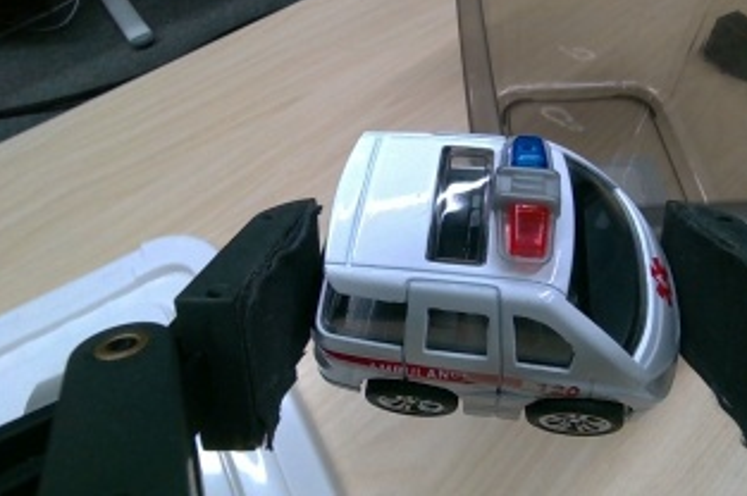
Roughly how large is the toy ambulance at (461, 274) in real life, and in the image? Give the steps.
Physical size ≈ 5.6 cm
Edges: (324, 271), (668, 280)
Size in the image = √((668 − 324)² + (280 − 271)²) = 344 px
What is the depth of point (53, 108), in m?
1.372
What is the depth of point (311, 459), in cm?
22.6
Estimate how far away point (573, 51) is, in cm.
36.0
